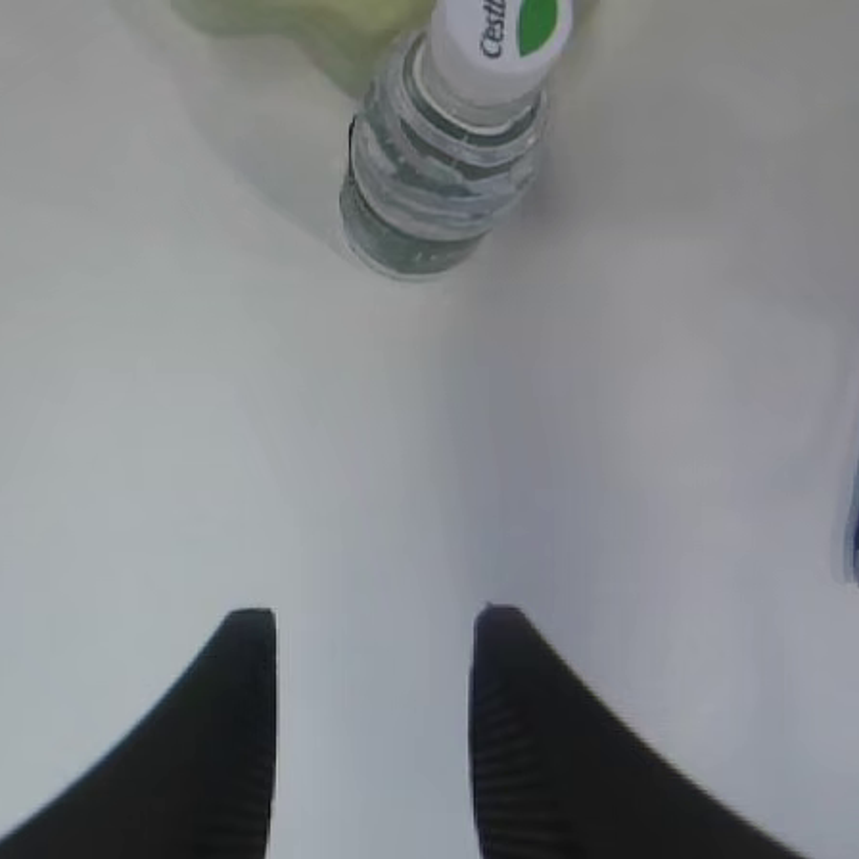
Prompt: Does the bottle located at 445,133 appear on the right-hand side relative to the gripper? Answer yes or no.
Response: Yes.

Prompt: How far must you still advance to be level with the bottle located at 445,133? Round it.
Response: That'd be 7 inches.

